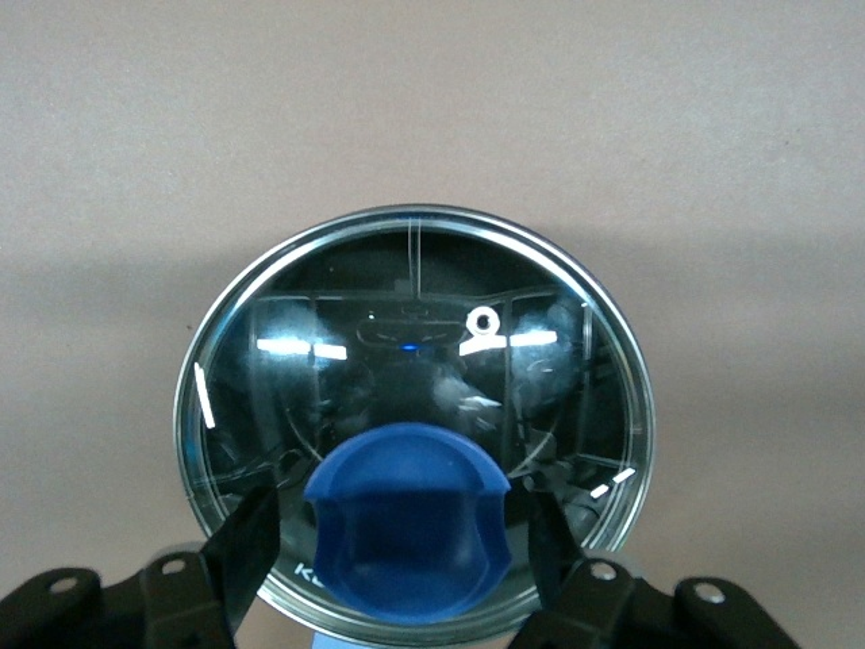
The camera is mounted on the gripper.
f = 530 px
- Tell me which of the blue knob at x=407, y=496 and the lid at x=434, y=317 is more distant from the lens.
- The lid
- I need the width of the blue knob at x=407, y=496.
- 5.0 cm
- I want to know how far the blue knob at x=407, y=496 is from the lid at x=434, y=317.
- 6.1 cm
